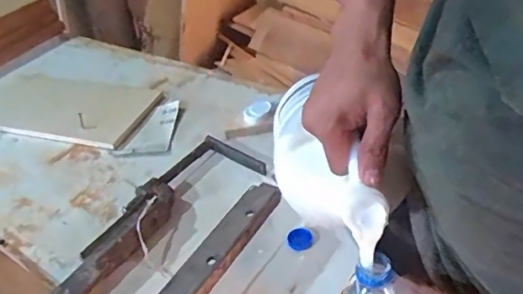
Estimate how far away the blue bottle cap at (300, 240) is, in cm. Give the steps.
Opposite edges: (286, 238), (313, 238)
Actual span ≈ 3.4 cm
Span in pixels = 313 - 286 = 27 px
Focal length ≈ 470 px
Distance = focal length · actual span / span in pixels = 470 · 3.4 / 27 = 59.2 cm
